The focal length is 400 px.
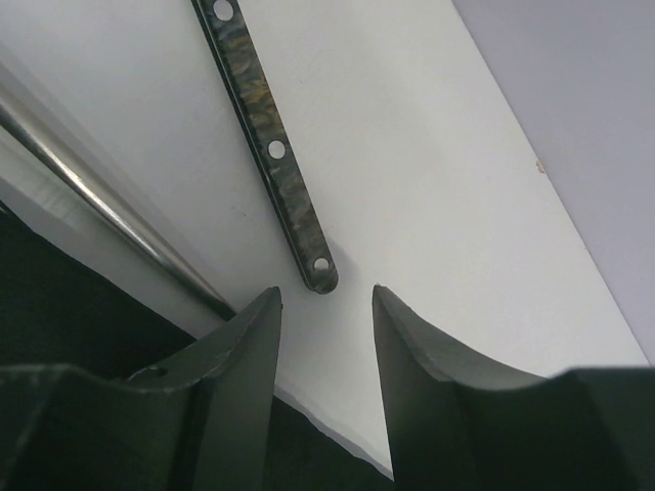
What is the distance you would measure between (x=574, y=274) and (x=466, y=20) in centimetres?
17.0

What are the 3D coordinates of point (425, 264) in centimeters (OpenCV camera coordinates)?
(4.6, 0.7, 19.0)

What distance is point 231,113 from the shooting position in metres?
0.137

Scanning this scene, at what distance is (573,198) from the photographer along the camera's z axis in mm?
233

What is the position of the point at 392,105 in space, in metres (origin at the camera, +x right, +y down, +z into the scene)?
(0.027, -0.062, 0.171)

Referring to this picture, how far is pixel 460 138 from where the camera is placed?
0.631 feet

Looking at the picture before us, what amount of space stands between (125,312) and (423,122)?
0.468 ft

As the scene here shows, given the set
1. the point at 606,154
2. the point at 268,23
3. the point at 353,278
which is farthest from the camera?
the point at 606,154

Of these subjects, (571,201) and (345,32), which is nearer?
(345,32)

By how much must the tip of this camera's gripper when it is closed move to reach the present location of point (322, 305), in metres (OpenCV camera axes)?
(-0.001, 0.005, 0.015)

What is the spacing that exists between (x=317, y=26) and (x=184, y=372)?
0.437 feet

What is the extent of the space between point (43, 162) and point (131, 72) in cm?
3.7

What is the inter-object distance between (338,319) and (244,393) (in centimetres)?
8.1

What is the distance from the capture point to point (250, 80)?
0.434 ft

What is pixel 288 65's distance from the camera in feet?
0.478

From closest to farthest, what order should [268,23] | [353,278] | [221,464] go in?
[221,464] → [268,23] → [353,278]

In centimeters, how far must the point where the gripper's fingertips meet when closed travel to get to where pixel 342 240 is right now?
2.8

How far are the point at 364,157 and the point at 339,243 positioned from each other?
1.49 inches

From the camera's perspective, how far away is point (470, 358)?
82mm

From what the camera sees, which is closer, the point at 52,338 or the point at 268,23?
the point at 52,338

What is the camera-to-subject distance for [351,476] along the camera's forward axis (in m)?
0.171

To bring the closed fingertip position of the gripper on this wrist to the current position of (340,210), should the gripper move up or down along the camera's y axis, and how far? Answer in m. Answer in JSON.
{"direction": "up", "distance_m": 0.034}

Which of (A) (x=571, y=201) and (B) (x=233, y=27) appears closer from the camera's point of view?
(B) (x=233, y=27)

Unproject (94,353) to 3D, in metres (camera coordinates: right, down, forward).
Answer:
(-0.070, 0.031, 0.119)

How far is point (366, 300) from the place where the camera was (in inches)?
6.89

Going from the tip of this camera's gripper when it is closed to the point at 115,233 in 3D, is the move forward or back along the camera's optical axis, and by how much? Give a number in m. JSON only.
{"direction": "back", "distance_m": 0.026}

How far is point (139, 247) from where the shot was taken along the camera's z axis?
0.127 m
